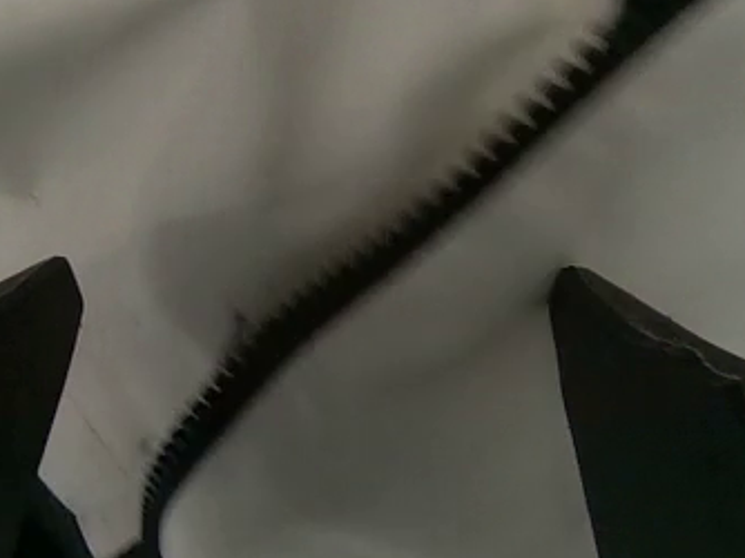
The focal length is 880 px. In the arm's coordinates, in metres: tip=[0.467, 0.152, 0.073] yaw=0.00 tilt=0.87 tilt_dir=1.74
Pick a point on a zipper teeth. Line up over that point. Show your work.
Zipper teeth: at (268, 344)
Spot straight below the gripper: (318, 286)
Gap right in the image ≈ -0.010 m
Gap up in the image ≈ -0.012 m
Image right, in the arm's axes = (cos(yaw), sin(yaw)) = (cos(0.00), sin(0.00)) = (1.000, 0.000)
Image up, in the arm's axes = (-sin(yaw), cos(yaw)) = (0.000, 1.000)
Move = gap right * image right + gap up * image up = -0.010 * (1.000, 0.000) + (-0.012) * (0.000, 1.000) = (-0.010, -0.012) m
Target = tip + move = (0.467, 0.152) + (-0.010, -0.012) = (0.457, 0.140) m
Length of the move = sqrt((-0.010)^2 + (-0.012)^2) = 0.016 m
Already lined up (within 0.02 m)? 0.016 < 0.02, so yes
